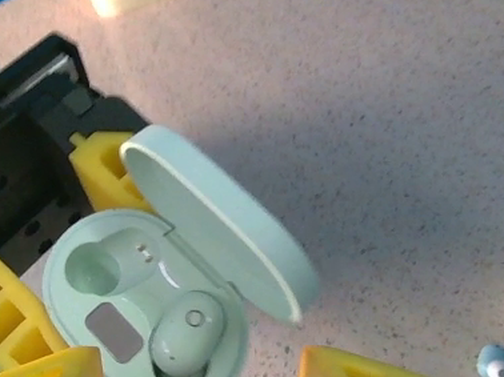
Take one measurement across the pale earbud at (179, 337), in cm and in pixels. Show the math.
Physical size: about 1.5 cm
Opposite edges: (156, 327), (213, 352)
Apparent size = sqrt((213 - 156)^2 + (352 - 327)^2) = 62 px
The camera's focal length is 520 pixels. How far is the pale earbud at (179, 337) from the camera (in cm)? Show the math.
Distance from the camera = focal length * physical size / apparent size = 520 * 1.5 / 62 = 12.6 cm
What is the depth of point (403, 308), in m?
0.332
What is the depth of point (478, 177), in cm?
37.6
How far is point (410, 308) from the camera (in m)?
0.332
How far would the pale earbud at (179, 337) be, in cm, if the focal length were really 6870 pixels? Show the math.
Distance from the camera = focal length * physical size / apparent size = 6870 * 1.5 / 62 = 166.2 cm
